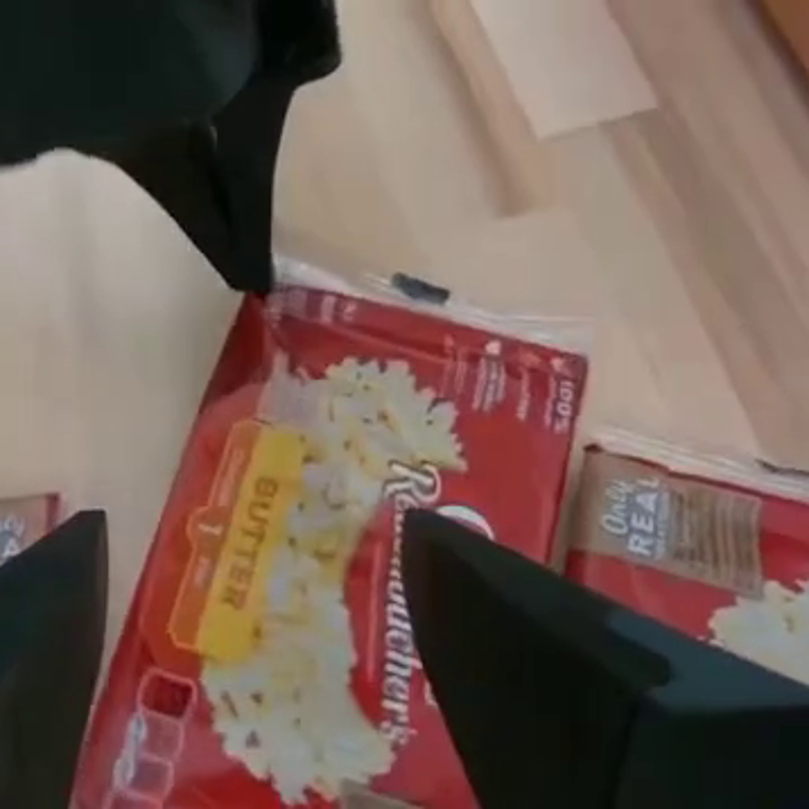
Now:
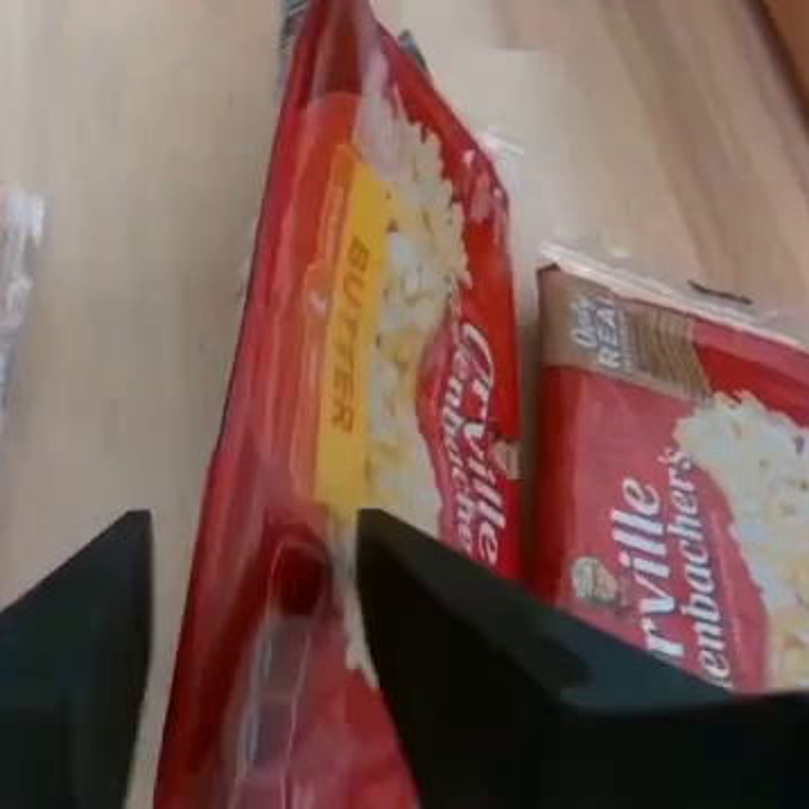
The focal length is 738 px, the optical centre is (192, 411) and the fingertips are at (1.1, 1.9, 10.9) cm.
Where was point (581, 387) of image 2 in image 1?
[600, 575]
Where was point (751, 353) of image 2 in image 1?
out of view
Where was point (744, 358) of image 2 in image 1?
out of view
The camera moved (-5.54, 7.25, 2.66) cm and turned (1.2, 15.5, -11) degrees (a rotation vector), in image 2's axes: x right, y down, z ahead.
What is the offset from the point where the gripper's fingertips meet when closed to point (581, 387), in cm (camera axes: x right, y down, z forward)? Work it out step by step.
Same point in image 1: (600, 575)
Lens distortion: small
Corrected for the turn = (600, 575) rotated by (-1.2, -15.5, 11) degrees = (336, 625)
Disparity in x = 336 − 581 = -245 px
Pixels from centre = 336 − 192 = 144 px
Depth = (focal length × move right − pixels from centre × move ahead) / disparity = (738 × (-5.54) − 144 × 2.66) / (-245) = (-4088.52 − 383.04) / (-245) = -4471.56 / (-245) = 18.3 cm
Right of the camera = (x − centre x) × depth / focal length = (581 − 192) × 18.3 / 738 = 9.6 cm
Down from the camera = (y − centre y) × depth / focal length = (387 − 411) × 18.3 / 738 = -0.6 cm
Offset = (right, down, depth) − fingertips = (9.6, -0.6, 18.3) − (1.1, 1.9, 10.9) = (8.5, -2.5, 7.4) cm
Is that point where the fingertips would close? no
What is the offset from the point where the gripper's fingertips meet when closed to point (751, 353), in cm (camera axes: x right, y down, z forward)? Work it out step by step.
Same point in image 1: out of view, so can't triangulate
Depth ≈ 19.4 cm
Right of the camera ≈ 14.9 cm
Down from the camera ≈ -1.6 cm
Offset = (right, down, depth) − fingertips = (14.9, -1.6, 19.4) − (1.1, 1.9, 10.9) = (13.8, -3.5, 8.5) cm
Is that point where the fingertips would close? no
